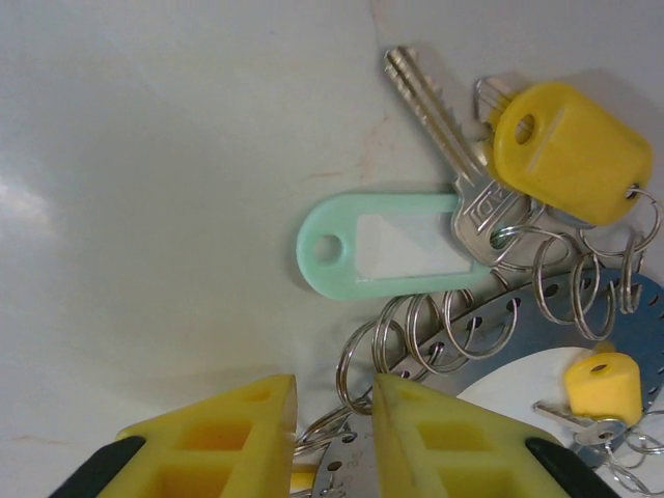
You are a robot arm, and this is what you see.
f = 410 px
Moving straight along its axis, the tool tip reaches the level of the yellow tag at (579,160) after 1.1 centimetres.
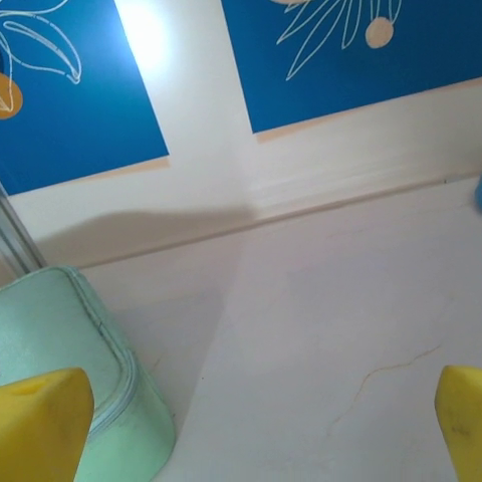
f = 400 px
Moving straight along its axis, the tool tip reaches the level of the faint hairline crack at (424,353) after 19.6 centimetres.
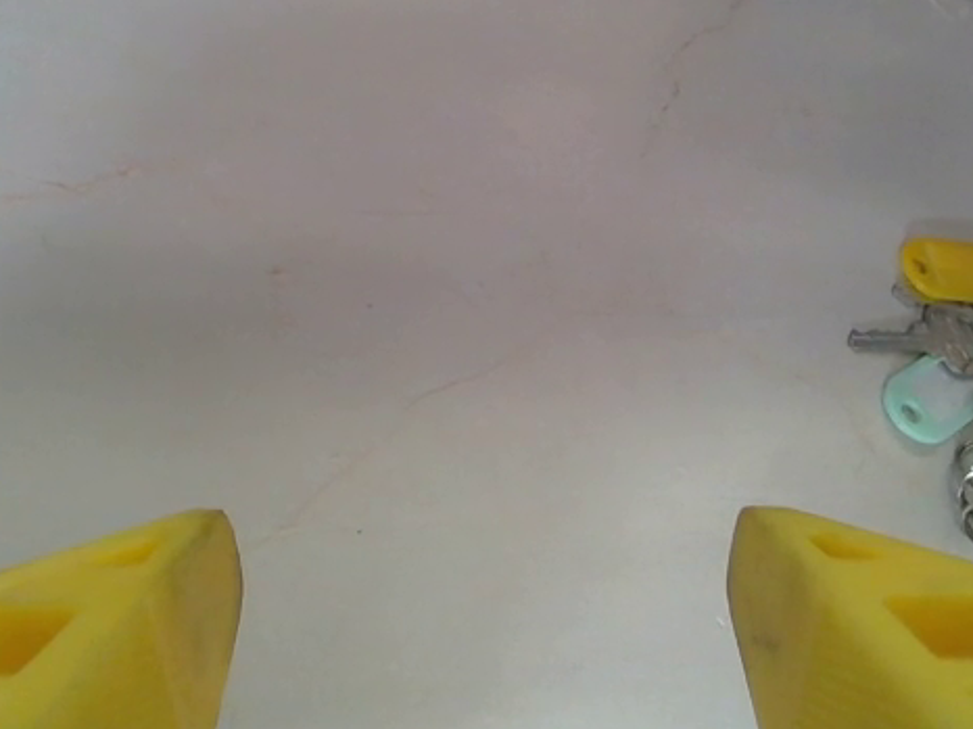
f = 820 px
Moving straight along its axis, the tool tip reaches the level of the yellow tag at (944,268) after 16.9 centimetres.
